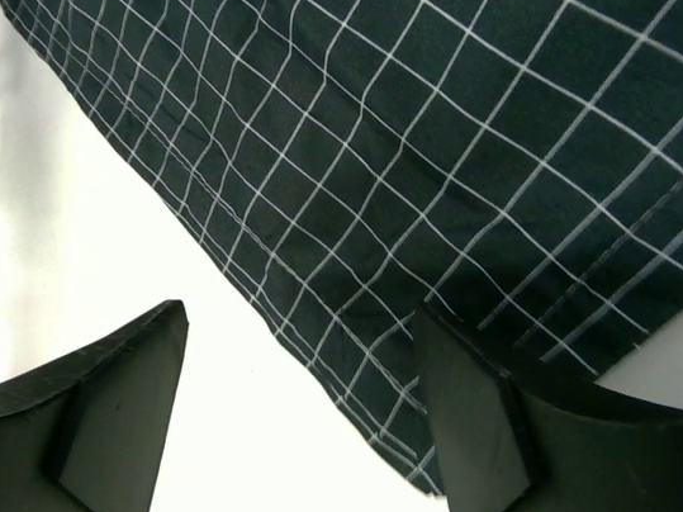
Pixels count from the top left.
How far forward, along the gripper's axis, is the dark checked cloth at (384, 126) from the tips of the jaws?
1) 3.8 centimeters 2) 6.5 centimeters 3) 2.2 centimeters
1

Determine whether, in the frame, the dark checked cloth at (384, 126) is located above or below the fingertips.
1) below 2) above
2

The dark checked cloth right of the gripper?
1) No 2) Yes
2

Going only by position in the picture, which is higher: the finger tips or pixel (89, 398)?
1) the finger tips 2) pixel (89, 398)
1

